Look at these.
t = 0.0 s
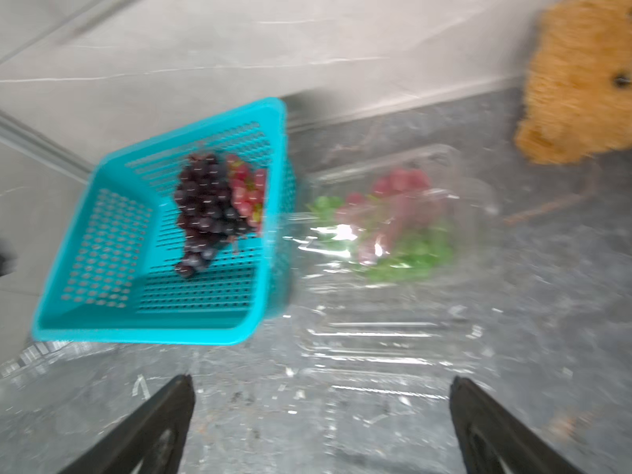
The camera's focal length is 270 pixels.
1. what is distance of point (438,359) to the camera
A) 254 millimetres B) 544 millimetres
A
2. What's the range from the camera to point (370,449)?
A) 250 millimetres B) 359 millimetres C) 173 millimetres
A
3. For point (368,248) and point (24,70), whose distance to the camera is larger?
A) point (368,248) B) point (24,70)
B
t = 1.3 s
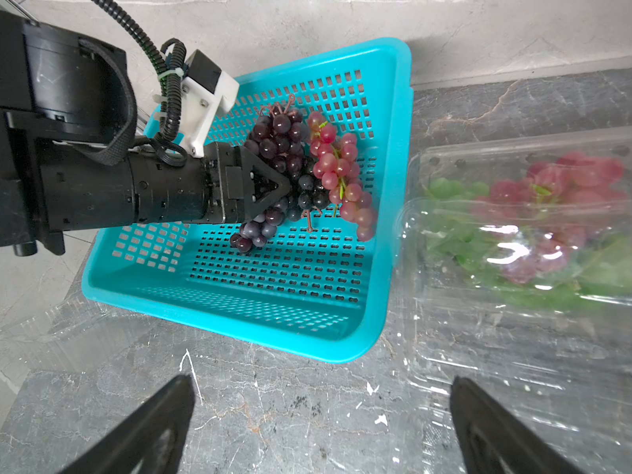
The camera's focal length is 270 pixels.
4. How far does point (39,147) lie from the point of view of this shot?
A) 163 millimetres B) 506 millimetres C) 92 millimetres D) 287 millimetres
A
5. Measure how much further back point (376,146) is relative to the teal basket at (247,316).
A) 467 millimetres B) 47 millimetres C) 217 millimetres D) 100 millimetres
D
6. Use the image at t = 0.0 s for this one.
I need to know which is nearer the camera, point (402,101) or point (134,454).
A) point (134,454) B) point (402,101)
A
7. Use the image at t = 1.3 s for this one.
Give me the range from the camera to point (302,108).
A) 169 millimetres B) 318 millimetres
B
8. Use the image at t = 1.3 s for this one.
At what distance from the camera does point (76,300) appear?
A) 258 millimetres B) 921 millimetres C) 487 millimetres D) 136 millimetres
C
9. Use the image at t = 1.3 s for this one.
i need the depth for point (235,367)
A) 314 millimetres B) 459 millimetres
A
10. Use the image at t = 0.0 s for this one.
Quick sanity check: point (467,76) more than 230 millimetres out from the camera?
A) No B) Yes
B
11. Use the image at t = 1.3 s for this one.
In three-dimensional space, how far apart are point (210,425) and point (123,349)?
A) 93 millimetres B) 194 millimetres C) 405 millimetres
B
